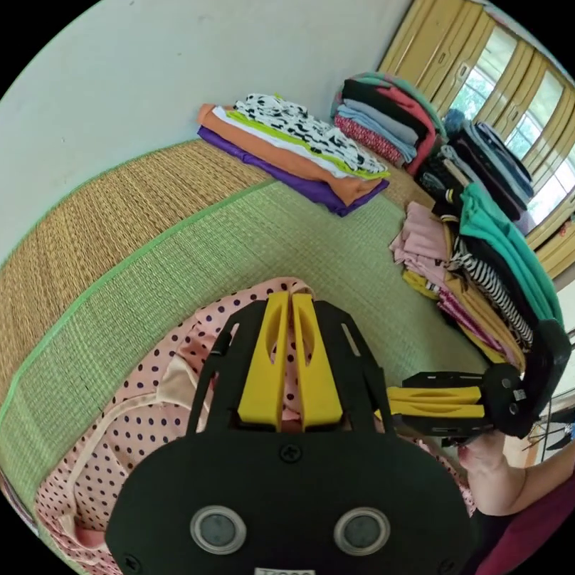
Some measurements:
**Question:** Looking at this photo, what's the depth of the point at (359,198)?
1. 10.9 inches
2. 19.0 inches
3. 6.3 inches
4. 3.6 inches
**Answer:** 2. 19.0 inches

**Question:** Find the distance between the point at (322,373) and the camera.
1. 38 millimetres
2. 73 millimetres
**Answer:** 2. 73 millimetres

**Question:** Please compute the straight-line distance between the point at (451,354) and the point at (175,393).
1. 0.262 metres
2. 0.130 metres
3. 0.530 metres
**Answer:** 3. 0.530 metres

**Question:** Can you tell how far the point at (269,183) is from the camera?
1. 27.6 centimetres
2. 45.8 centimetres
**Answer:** 2. 45.8 centimetres

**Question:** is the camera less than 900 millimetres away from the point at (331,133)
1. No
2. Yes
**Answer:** 2. Yes

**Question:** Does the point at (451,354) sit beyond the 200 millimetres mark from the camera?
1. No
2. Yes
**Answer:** 2. Yes

